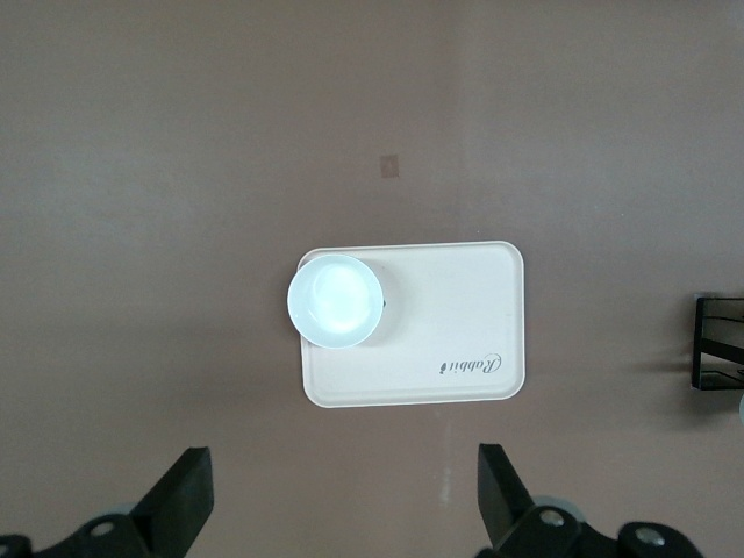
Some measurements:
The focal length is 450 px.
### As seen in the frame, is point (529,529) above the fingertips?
No

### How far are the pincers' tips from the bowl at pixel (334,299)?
Around 43.7 cm

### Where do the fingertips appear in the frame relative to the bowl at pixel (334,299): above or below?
Below

